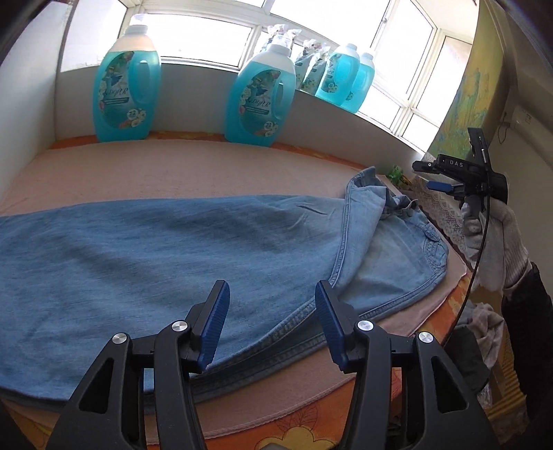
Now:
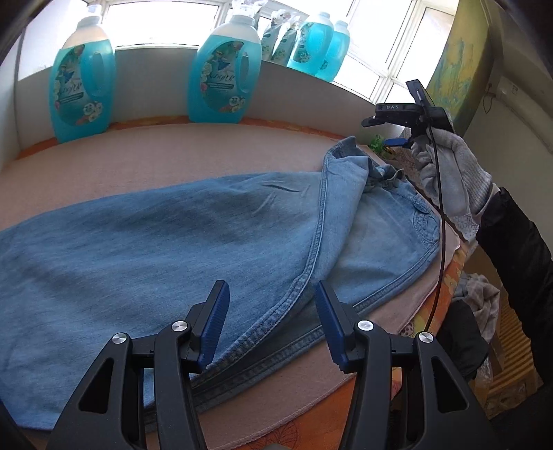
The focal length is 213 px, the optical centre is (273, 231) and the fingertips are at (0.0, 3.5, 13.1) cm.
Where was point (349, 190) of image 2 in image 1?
[368, 216]
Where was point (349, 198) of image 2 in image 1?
[368, 223]
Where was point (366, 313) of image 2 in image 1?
[376, 320]
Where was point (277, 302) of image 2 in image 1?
[307, 300]
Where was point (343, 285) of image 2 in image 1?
[360, 295]
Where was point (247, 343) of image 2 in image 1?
[277, 334]
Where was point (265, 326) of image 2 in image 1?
[296, 319]
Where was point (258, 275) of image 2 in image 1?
[293, 277]
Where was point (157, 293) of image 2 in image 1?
[209, 284]
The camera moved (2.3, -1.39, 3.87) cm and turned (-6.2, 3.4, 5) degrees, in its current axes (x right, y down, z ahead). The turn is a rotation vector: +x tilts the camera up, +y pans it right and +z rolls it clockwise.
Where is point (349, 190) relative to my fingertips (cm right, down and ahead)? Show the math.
Same point in image 1: (368, 216)
Lens distortion: small
With the camera's turn undone = (368, 216) rotated by (6.2, -3.4, -5) degrees = (352, 186)
Parallax in y = 186 - 190 = -4 px, too small to triangulate
Estimated depth ≈ 31.9 cm
Right of the camera ≈ 12.1 cm
Down from the camera ≈ -6.6 cm
From the fingertips = (right, down, depth) - fingertips = (12.1, -6.6, 31.9) - (0.0, 3.5, 13.1) = (12.1, -10.1, 18.8) cm
Between the fingers? no
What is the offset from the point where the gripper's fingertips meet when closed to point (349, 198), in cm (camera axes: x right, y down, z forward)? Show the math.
Same point in image 1: (368, 223)
Lens distortion: small
With the camera's turn undone = (368, 223) rotated by (6.2, -3.4, -5) degrees = (352, 193)
Parallax in y = 193 - 198 = -5 px, too small to triangulate
Estimated depth ≈ 30.4 cm
Right of the camera ≈ 11.5 cm
Down from the camera ≈ -5.0 cm
From the fingertips = (right, down, depth) - fingertips = (11.5, -5.0, 30.4) - (0.0, 3.5, 13.1) = (11.5, -8.5, 17.3) cm
Between the fingers? no
